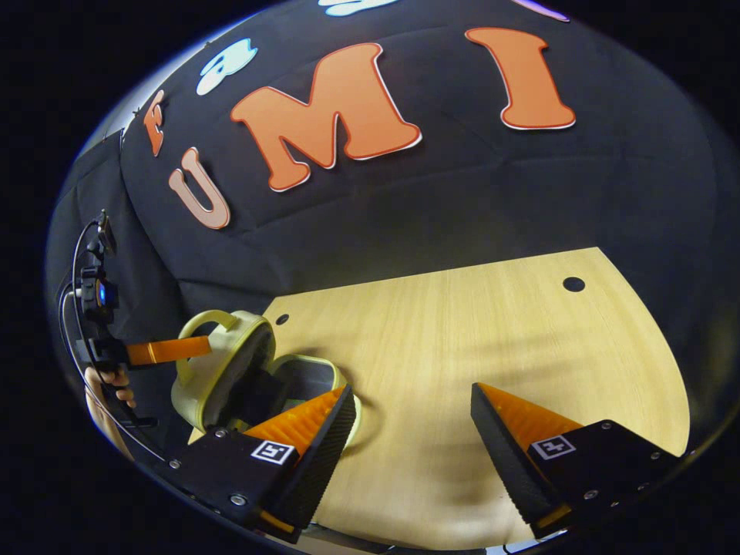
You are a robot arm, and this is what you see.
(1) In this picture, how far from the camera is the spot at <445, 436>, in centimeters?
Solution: about 30.8 centimeters
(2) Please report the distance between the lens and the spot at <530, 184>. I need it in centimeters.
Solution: about 41.4 centimeters
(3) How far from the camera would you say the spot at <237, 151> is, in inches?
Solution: about 19.1 inches
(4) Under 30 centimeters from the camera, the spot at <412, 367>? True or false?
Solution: false
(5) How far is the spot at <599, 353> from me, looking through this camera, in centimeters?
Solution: about 28.0 centimeters
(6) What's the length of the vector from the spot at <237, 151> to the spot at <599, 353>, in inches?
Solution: about 36.6 inches
